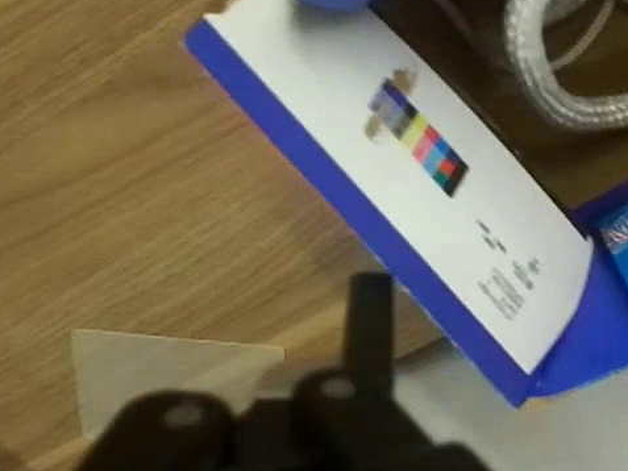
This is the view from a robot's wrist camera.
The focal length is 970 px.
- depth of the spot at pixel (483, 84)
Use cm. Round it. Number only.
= 50
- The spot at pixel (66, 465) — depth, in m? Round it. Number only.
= 0.69
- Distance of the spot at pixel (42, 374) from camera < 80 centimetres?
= yes
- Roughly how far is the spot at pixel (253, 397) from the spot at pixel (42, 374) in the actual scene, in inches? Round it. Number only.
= 5
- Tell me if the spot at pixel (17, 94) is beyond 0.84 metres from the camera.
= no
